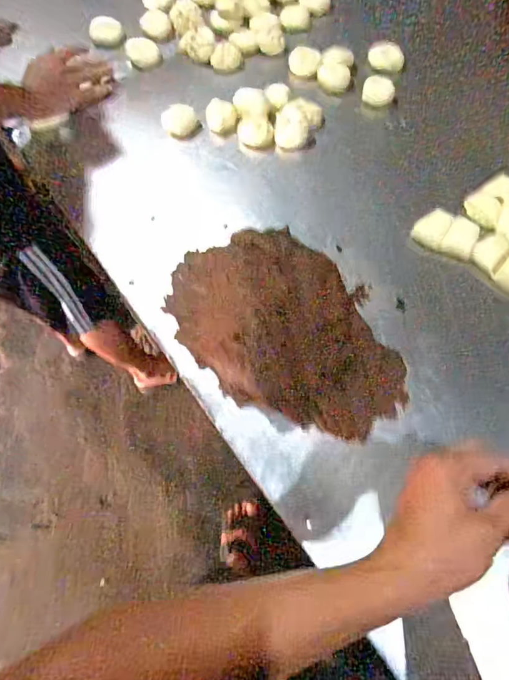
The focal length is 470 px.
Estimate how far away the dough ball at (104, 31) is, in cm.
88.9
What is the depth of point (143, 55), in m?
0.871
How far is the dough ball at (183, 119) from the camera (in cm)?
78.6
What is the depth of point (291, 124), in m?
0.766
